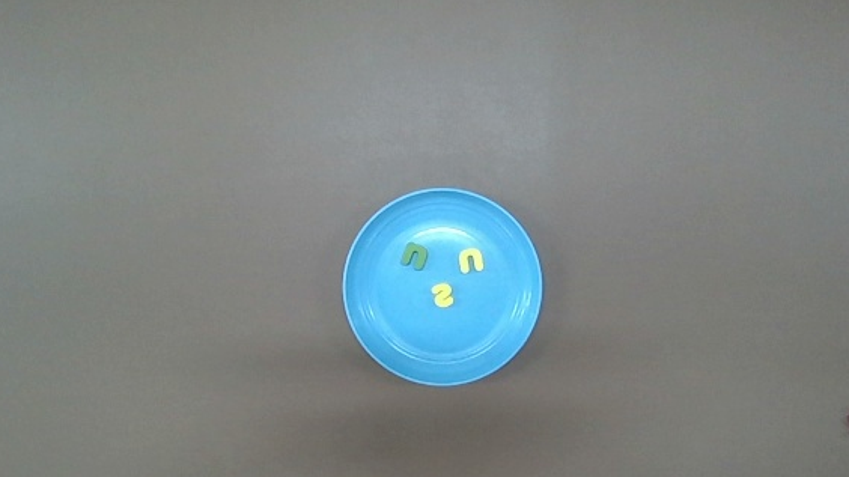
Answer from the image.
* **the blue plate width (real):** 19.9 centimeters
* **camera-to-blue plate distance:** 59.9 centimeters
